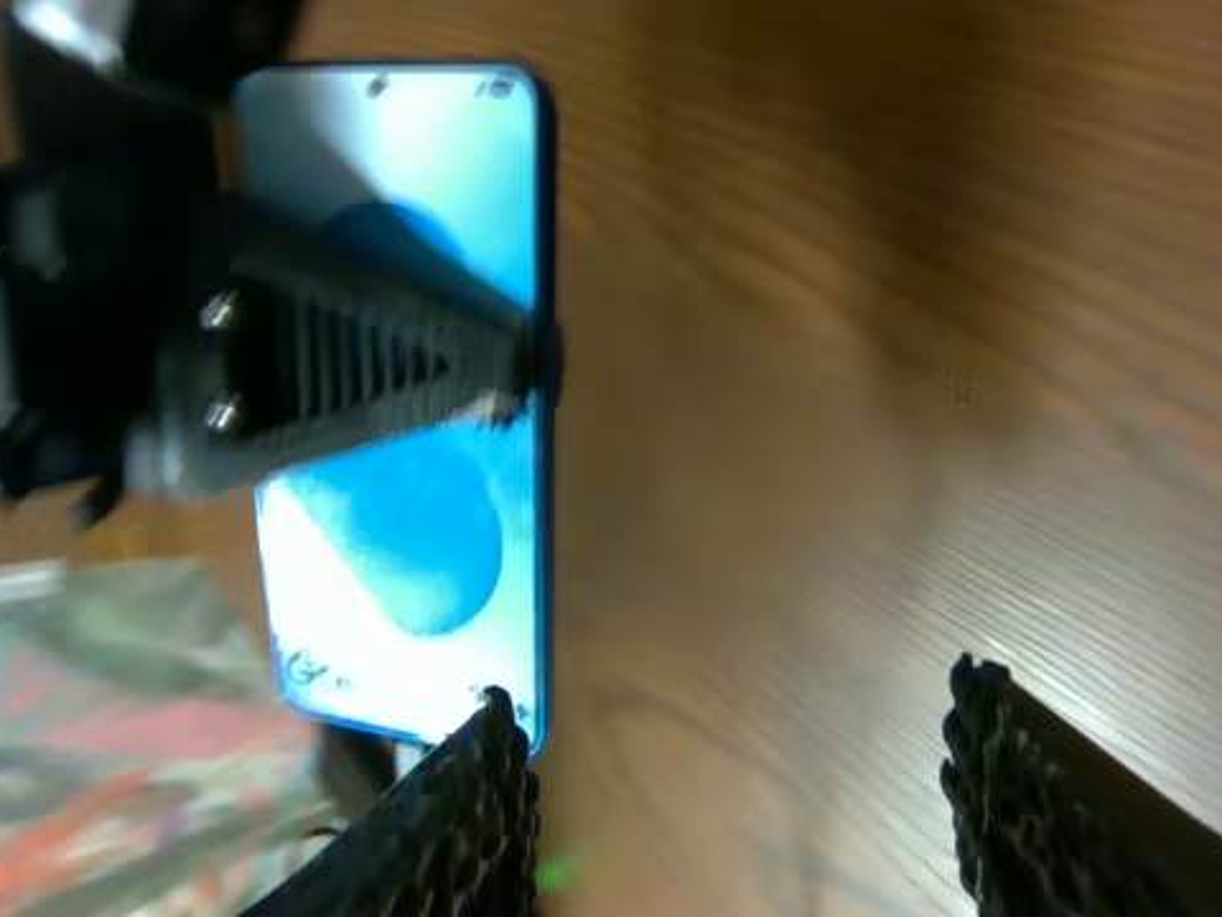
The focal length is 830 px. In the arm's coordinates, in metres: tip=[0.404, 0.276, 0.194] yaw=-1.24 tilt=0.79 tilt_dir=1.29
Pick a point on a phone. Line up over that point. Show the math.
Phone: at (393, 151)
Spot straight below the gripper: (1139, 569)
Error right in the image ~ -0.093 m
Error up in the image ~ 0.094 m
Image right, in the arm's axes = (cos(yaw), sin(yaw)) = (cos(-1.24), sin(-1.24)) = (0.325, -0.946)
Image up, in the arm's axes = (-sin(yaw), cos(yaw)) = (0.946, 0.325)
Move = error right * image right + error up * image up = -0.093 * (0.325, -0.946) + 0.094 * (0.946, 0.325) = (0.059, 0.119) m
Goal = tip + move = (0.404, 0.276) + (0.059, 0.119) = (0.463, 0.395) m
Distance to move = sqrt(0.059**2 + 0.119**2) = 0.133 m
Lined up before the move (within 0.02 m)? 0.133 >= 0.02, so no
